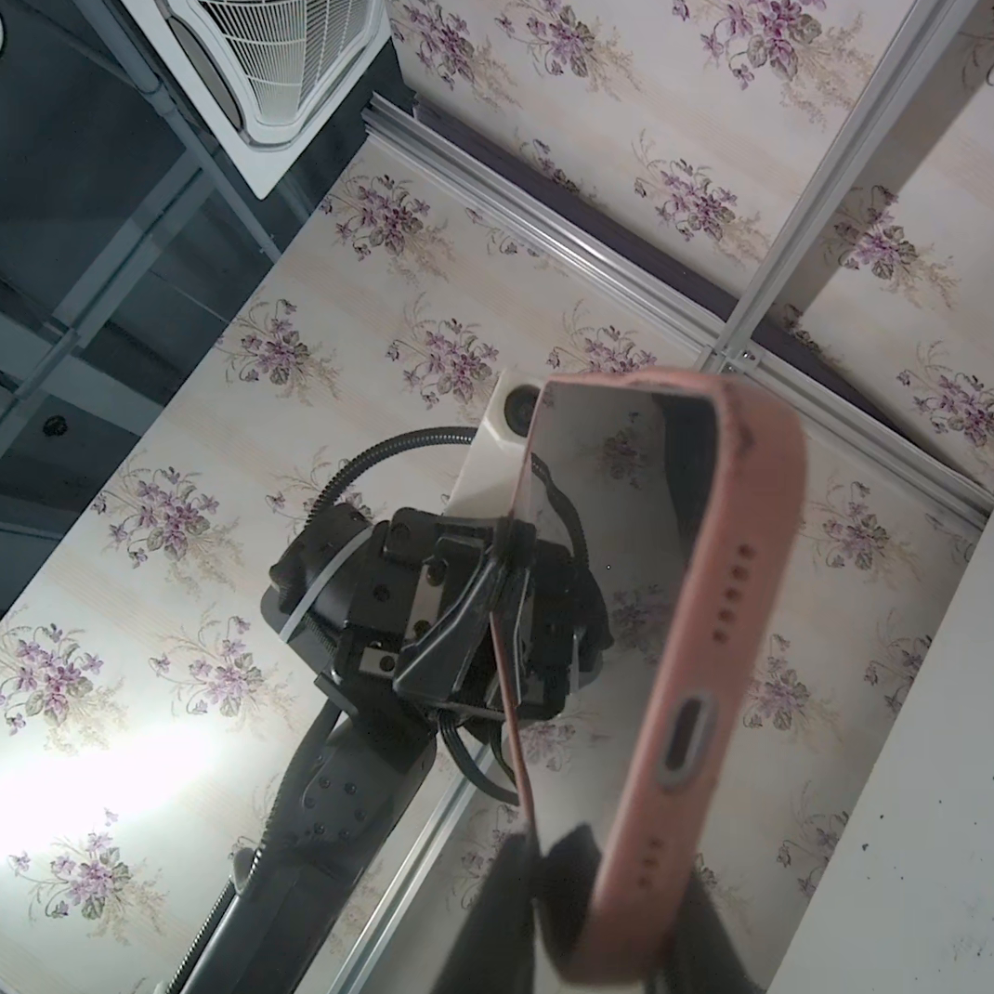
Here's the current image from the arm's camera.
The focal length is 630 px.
Q1. what in-plane offset gets the end effector aligned with the pink phone case at pixel [749, 530] in the wrist cam view
[a] right by 1.9 cm, then up by 5.5 cm
[b] right by 1.9 cm, then down by 5.5 cm
A1. a

Q2. Camera-to-pink phone case at pixel [749, 530] range?
[a] 6.8 cm
[b] 3.6 cm
[c] 1.9 cm
[d] 12.9 cm
A2. a

